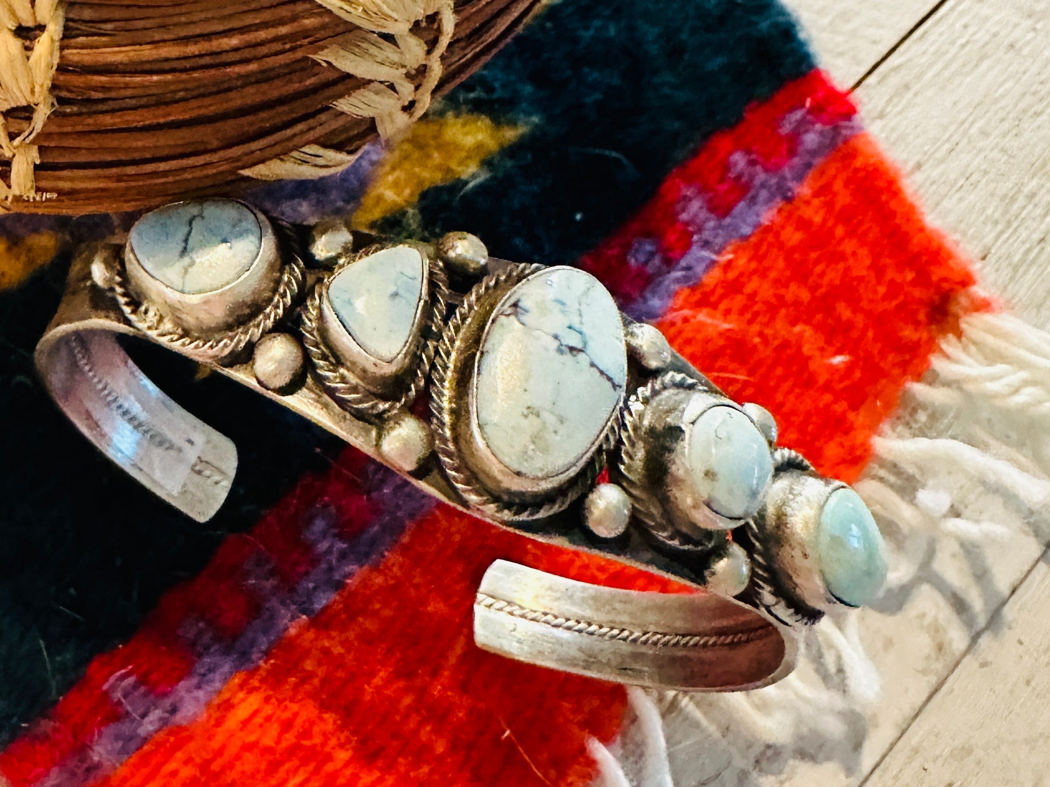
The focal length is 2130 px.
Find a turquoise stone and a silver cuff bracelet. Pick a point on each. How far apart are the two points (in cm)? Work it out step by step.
Turquoise stone: pixel (549, 373), depth ≈ 16.0 cm
Silver cuff bracelet: pixel (478, 431), depth ≈ 15.9 cm
Gap across the image ≈ 0.7 cm
Depth gap = 16.0 − 15.9 = 0.1 cm
Total distance = √(gap across the image² + depth gap²) = √(0.7² + 0.1²) = 0.7 cm
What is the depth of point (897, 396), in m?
0.218
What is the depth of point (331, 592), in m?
0.202
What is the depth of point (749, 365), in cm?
21.6
